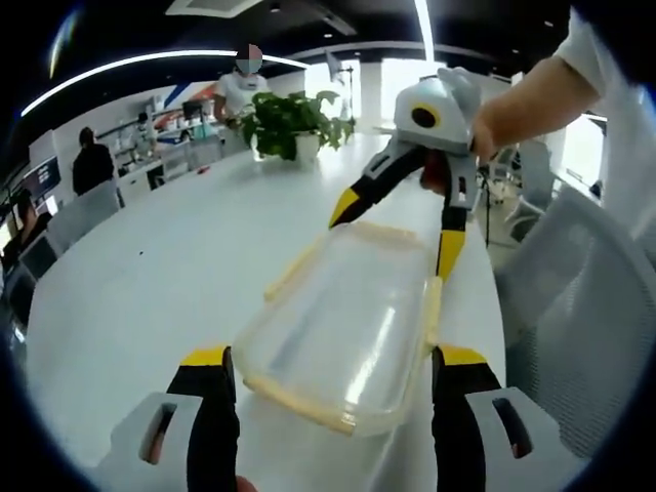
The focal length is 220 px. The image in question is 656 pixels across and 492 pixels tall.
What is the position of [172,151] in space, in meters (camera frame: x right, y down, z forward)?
(-2.006, -1.185, 1.964)

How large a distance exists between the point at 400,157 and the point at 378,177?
0.109ft

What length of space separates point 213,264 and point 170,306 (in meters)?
0.094

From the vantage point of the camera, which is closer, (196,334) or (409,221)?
(196,334)

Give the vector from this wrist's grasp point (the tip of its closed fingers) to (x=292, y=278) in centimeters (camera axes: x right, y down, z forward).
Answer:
(-3.0, -2.5, 4.7)

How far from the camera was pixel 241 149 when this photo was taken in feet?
4.262

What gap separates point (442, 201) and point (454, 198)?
33.1 cm

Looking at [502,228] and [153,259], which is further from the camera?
[502,228]

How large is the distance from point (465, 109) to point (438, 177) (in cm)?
8.7

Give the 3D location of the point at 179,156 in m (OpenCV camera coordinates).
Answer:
(-1.940, -1.135, 2.064)

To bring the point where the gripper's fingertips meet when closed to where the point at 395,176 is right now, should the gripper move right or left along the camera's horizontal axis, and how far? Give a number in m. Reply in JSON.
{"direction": "right", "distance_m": 0.070}

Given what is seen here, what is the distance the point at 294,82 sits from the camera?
4.761 metres

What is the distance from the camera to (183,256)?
303 millimetres

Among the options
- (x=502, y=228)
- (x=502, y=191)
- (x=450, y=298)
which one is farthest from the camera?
(x=502, y=191)

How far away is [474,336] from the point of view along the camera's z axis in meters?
0.178

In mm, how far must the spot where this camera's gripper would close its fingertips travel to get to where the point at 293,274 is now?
65

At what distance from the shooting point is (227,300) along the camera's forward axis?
23.1 centimetres

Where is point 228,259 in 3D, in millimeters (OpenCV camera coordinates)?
(-157, 20, 296)

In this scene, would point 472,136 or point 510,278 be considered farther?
point 510,278

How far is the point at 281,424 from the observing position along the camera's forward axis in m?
0.121

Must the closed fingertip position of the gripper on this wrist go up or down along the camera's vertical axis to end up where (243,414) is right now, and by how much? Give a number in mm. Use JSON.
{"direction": "down", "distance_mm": 85}

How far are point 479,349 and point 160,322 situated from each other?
0.361 metres

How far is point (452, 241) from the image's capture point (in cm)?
16.2

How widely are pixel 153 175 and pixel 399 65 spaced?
560.8cm

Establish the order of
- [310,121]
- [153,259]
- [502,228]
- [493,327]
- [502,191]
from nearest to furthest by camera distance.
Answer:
[493,327] < [153,259] < [310,121] < [502,228] < [502,191]

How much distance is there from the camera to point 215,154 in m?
2.362

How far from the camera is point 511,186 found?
2702mm
